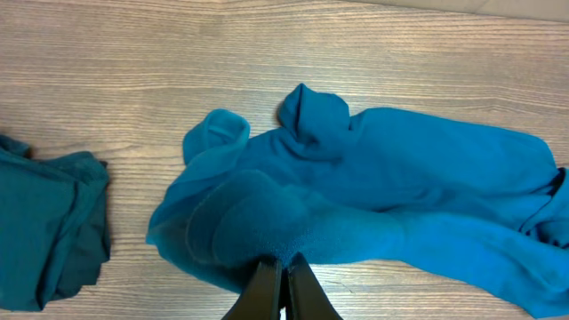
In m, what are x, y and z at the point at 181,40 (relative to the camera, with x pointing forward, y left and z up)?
(0.433, 0.156, 0.181)

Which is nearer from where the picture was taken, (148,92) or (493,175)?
(148,92)

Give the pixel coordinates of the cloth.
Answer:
(284, 266)

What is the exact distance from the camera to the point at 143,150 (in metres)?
0.404

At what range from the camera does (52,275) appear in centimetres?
33.1

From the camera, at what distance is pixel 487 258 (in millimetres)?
421

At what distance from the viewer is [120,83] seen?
41.3 cm

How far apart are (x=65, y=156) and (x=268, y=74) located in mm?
291

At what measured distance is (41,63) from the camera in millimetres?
403

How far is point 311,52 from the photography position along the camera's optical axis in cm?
45.6

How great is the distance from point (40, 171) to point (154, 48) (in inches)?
8.71

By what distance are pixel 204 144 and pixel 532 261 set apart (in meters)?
0.499

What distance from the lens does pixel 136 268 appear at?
38.3cm

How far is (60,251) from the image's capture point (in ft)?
1.090

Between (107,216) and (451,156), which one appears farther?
(451,156)

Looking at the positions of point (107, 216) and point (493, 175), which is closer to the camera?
point (107, 216)

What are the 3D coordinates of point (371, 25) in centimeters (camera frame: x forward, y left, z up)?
(47.6, -14.2, 22.4)

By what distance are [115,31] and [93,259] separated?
0.320m
